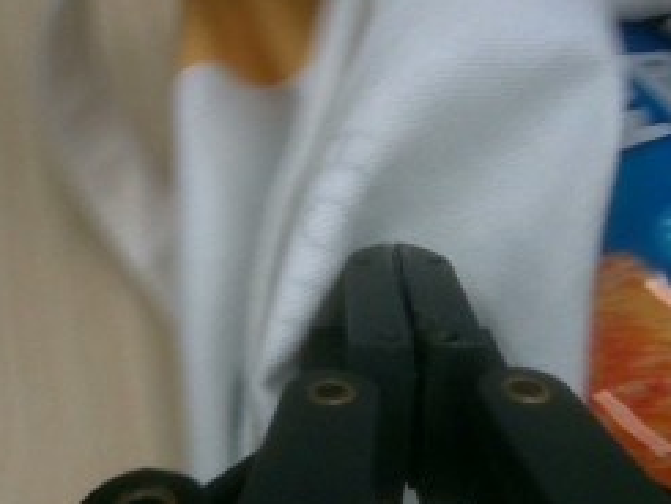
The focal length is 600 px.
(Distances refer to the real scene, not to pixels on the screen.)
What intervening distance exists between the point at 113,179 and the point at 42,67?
64mm

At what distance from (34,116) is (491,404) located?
0.223 m

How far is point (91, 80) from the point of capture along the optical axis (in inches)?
9.38

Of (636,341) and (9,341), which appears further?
(9,341)

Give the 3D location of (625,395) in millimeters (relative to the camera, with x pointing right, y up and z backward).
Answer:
(51, -25, -105)

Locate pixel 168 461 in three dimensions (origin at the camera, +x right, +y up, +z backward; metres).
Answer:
(-0.050, -0.063, -0.178)

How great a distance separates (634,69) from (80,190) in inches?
7.18

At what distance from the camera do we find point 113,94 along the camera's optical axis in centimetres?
23.6

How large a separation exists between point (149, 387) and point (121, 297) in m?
0.033

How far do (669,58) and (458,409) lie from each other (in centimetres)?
12.6

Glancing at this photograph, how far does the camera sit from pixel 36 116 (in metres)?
0.230

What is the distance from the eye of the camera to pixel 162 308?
0.199 meters

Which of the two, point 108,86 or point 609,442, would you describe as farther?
point 108,86

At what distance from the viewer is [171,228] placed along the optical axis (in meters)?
0.210

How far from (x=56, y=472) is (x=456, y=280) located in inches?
5.66

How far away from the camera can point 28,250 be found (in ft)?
0.674

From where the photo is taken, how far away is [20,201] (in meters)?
0.214

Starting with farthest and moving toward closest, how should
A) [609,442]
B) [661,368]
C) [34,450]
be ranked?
[34,450] > [661,368] > [609,442]

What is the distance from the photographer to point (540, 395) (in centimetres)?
6.9

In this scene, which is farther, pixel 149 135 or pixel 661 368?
pixel 149 135

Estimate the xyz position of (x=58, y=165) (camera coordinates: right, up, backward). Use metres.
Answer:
(-0.103, 0.032, -0.221)

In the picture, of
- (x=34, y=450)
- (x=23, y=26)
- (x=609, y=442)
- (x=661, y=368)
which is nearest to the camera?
(x=609, y=442)

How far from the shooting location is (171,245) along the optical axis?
208 millimetres
